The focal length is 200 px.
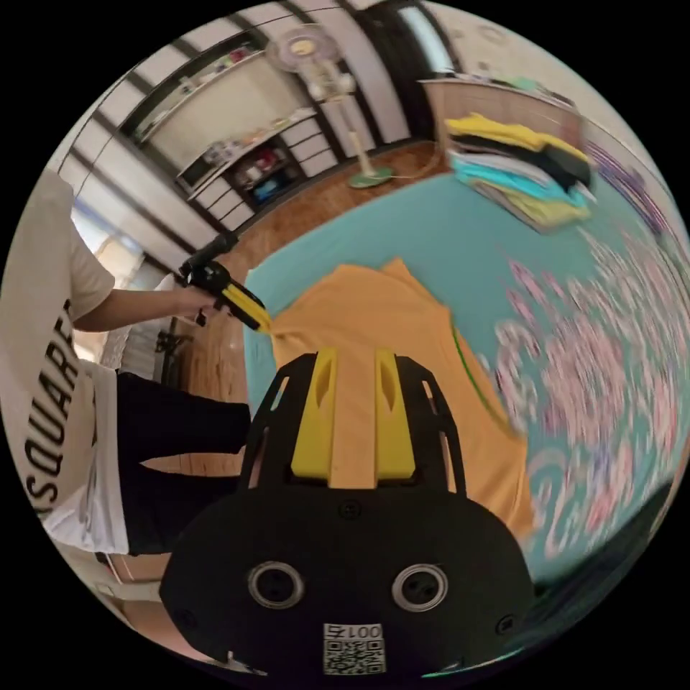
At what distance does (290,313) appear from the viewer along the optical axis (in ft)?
1.309

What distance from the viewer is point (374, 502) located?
0.150 feet

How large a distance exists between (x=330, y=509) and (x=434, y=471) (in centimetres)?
3.7

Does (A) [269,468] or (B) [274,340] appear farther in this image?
(B) [274,340]

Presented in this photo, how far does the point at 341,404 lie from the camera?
0.295m

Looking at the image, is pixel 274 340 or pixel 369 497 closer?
pixel 369 497

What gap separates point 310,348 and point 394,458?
0.298 m

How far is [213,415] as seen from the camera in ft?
1.432

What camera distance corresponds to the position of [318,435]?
7.0 centimetres

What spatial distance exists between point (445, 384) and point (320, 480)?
0.832 feet

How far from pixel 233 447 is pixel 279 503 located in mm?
569

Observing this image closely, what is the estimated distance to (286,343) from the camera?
36.9 centimetres

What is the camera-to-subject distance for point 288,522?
0.040m

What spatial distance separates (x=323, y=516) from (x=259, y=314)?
1.087 feet

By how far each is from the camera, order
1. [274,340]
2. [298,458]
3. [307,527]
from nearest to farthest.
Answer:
[307,527] → [298,458] → [274,340]

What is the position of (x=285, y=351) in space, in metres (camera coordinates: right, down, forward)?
(-0.114, 0.001, 0.367)

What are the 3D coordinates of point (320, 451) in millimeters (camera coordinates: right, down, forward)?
(-9, 35, 64)

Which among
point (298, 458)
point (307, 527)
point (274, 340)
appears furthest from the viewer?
point (274, 340)

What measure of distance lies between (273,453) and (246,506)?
2.2cm

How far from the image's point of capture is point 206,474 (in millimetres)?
1085

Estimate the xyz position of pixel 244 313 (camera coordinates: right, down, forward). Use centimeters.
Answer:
(-17.1, -6.3, 30.8)

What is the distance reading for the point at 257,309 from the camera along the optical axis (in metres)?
0.320
